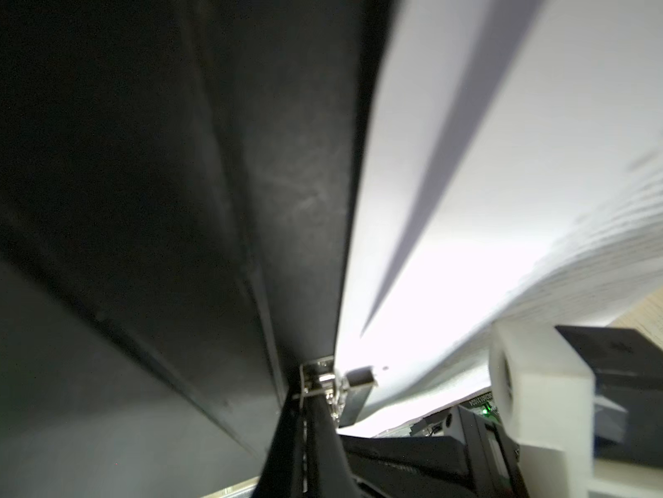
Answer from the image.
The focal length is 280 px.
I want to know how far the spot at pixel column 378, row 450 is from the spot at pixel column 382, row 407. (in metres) 0.040 m.
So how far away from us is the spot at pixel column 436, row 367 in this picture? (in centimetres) 13.5 cm.
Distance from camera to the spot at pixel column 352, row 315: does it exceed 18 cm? No.
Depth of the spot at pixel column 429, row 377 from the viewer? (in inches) 5.9 in.
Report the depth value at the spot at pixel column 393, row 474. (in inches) 5.0 in.
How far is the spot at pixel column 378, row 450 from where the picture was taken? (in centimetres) 14.0 cm.
